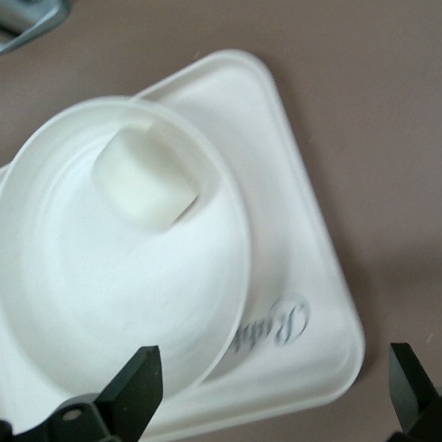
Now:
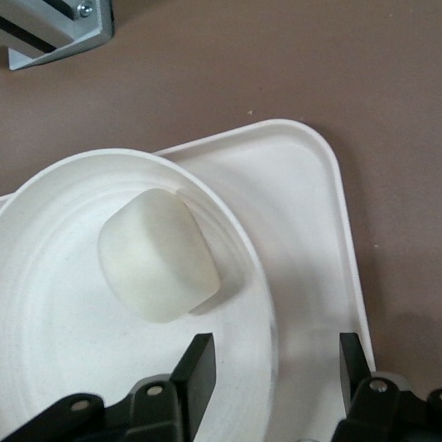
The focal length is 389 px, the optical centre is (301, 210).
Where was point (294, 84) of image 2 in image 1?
[228, 25]
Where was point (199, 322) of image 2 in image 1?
[187, 229]
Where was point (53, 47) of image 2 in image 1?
[19, 32]
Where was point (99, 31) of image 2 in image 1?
[56, 11]
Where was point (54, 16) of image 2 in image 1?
[15, 3]
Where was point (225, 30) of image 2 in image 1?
out of view
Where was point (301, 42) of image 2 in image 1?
out of view
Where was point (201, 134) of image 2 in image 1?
[161, 81]
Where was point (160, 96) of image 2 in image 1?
[120, 57]
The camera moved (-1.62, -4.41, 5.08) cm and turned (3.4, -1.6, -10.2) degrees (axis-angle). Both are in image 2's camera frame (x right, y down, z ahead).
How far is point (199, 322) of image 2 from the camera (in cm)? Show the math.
Same point in image 1: (187, 229)
Lens distortion: small
With the camera's turn undone = (187, 229) rotated by (-3.4, 1.6, 10.2) degrees = (195, 232)
Parallax in y = 232 - 322 = -90 px
Pixels from centre = 232 - 210 = 22 px
Depth = (focal length × move down - pixels from centre × move ahead) / parallax = (389 × (-4.41) - 22 × 5.08) / (-90) = (-1715.49 - 111.76) / (-90) = -1827.25 / (-90) = 20.3 cm
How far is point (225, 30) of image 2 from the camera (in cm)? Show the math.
Same point in image 1: out of view, so can't triangulate
Estimated depth ≈ 22.3 cm
